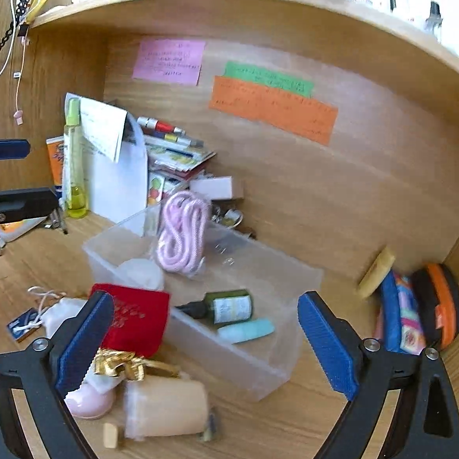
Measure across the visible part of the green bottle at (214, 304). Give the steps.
True span: about 3.7 cm
Edge pixels: (213, 292), (216, 324)
Span in pixels = sqrt((216 - 213)^2 + (324 - 292)^2) = 32 px
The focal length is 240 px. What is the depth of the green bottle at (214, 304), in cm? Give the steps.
Distance from the camera = focal length * true span / span in pixels = 240 * 3.7 / 32 = 27.8 cm
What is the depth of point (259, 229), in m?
0.443
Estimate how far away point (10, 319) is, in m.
0.216
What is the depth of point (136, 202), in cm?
37.8
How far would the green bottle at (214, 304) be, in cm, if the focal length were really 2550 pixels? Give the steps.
Distance from the camera = focal length * true span / span in pixels = 2550 * 3.7 / 32 = 294.8 cm
